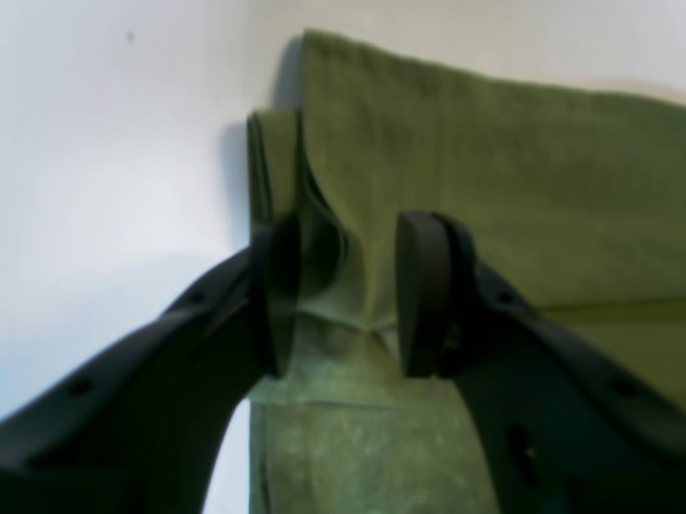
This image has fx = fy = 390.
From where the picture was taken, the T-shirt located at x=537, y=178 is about 6.3 inches away.
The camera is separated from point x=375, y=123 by 5.8 inches.
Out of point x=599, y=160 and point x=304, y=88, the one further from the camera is point x=599, y=160.
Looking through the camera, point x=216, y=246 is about 5.6 inches away.
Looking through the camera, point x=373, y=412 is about 5.1 inches away.
